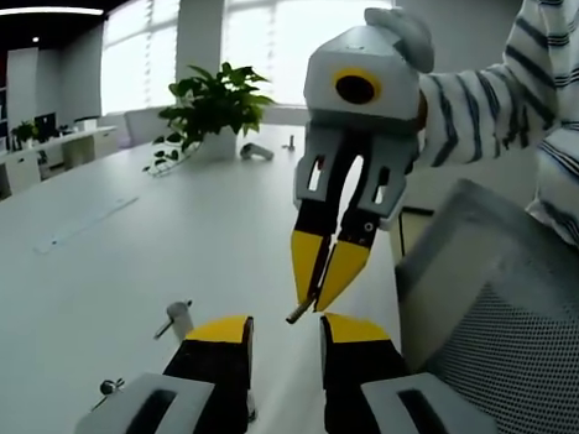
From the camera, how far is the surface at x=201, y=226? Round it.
46 cm.

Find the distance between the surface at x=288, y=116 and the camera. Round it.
244 cm.

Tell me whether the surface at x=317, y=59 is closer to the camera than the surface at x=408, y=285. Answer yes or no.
Yes.

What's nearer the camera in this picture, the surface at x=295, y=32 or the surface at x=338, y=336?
The surface at x=338, y=336.

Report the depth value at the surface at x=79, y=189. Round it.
61 cm.

